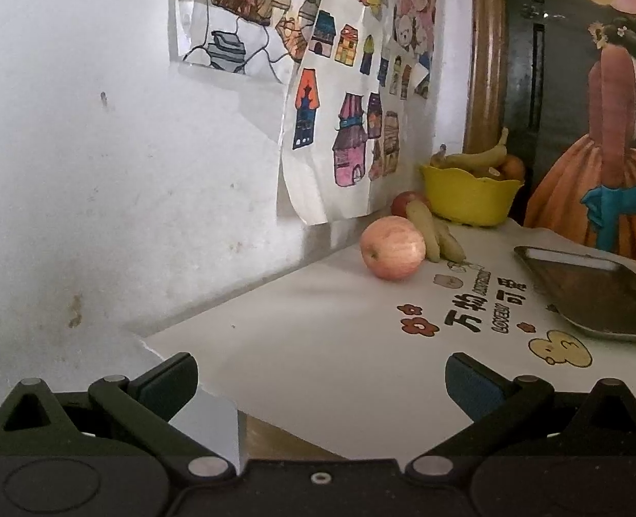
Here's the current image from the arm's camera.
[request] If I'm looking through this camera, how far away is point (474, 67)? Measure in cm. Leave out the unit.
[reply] 75.0
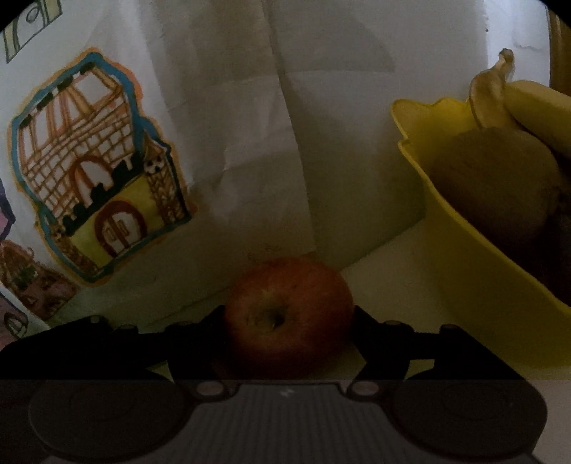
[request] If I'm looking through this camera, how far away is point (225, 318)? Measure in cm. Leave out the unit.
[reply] 11.3
